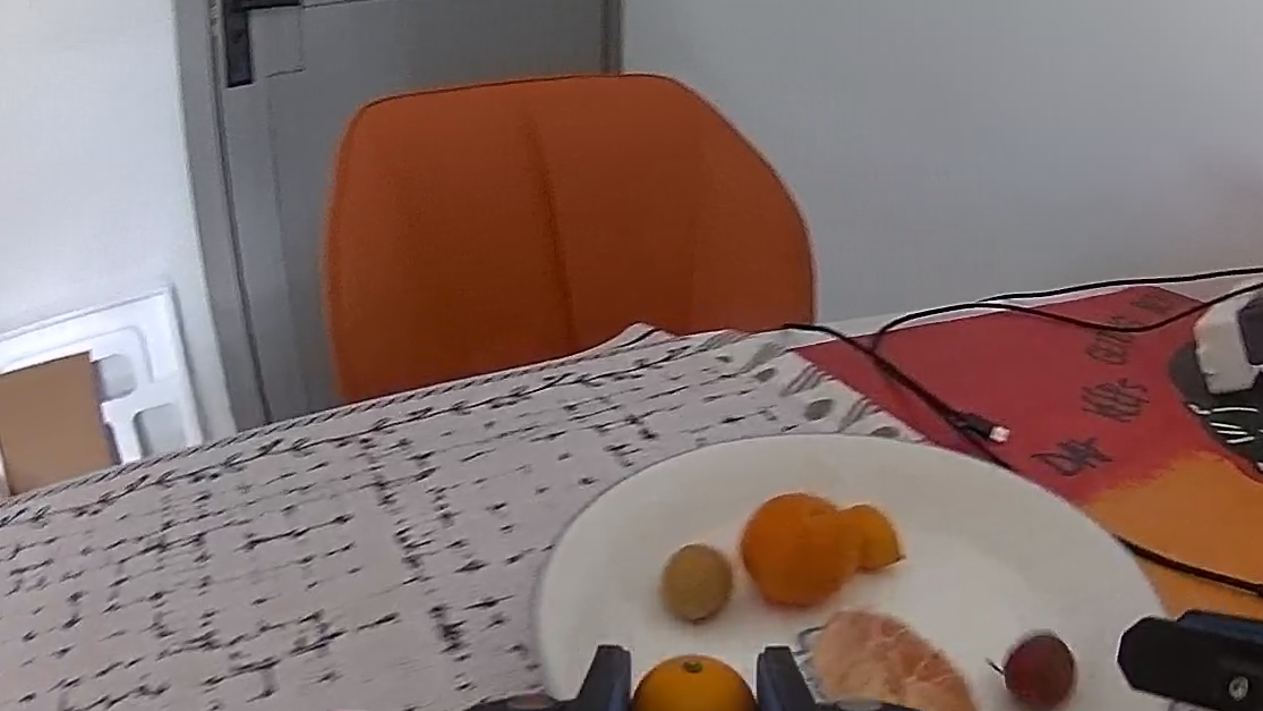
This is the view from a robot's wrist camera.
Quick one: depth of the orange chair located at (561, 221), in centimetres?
76.2 cm
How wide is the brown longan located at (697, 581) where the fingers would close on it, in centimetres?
2.5 cm
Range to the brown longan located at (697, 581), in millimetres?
290 mm
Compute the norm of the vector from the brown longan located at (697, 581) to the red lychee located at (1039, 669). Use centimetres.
11.9 cm
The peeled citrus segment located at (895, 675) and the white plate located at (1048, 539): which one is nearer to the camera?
the peeled citrus segment
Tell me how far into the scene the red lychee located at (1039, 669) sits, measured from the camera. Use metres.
0.244 m
